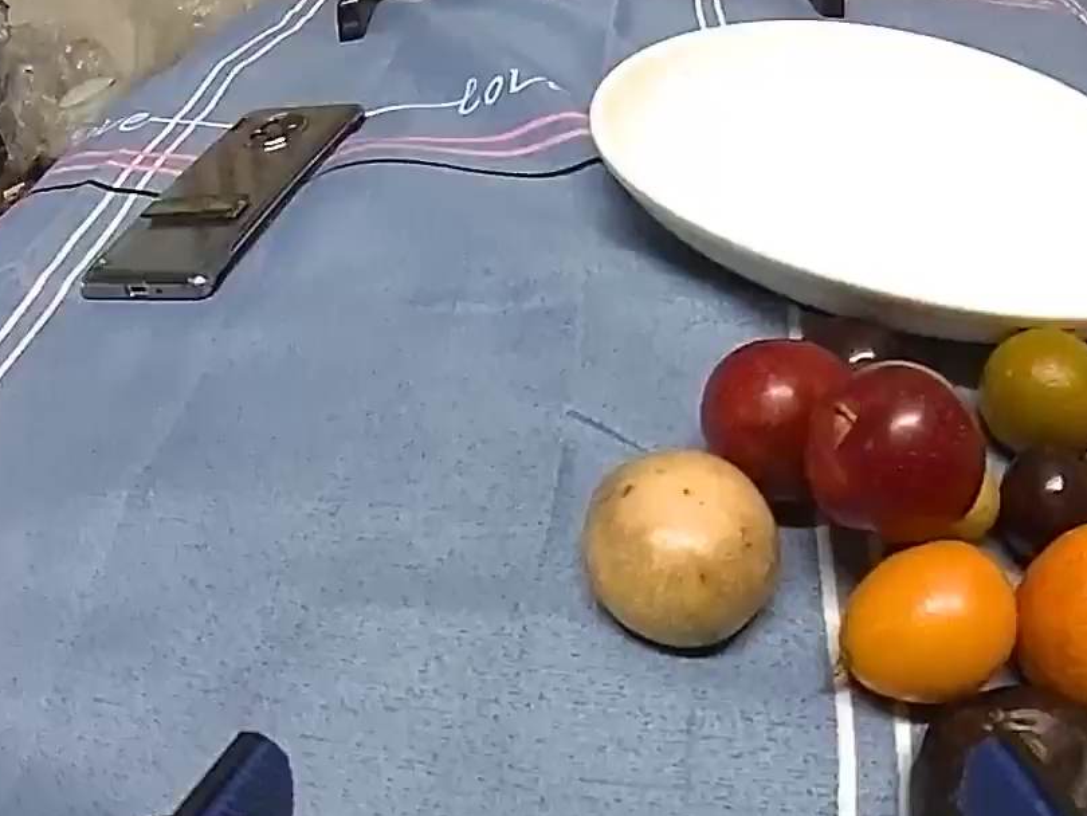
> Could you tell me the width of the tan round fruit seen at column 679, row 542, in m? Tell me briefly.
Close to 0.042 metres.
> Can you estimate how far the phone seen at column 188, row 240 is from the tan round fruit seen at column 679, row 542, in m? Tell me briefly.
Somewhere around 0.256 metres.
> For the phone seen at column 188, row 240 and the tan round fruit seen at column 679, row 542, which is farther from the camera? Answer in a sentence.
The phone is more distant.
